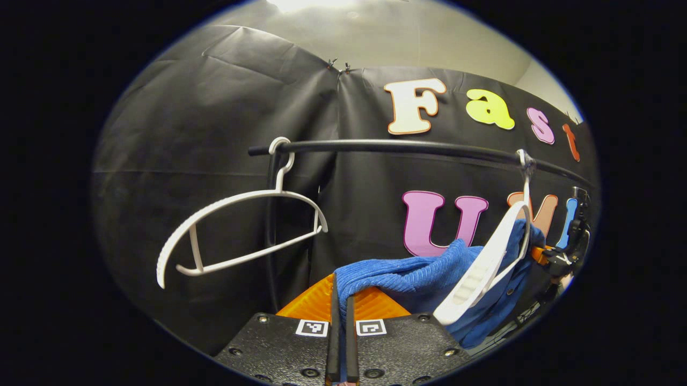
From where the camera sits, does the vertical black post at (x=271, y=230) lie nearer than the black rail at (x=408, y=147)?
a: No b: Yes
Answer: a
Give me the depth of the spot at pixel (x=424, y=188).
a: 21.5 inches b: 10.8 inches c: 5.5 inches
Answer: a
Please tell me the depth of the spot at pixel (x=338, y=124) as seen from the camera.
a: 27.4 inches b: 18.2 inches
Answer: a
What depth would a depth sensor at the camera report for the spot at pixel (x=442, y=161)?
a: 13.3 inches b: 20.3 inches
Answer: b
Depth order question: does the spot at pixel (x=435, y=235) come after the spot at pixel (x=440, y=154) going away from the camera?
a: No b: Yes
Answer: b
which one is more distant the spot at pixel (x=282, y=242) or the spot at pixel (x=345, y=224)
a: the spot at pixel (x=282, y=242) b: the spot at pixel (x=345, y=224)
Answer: b
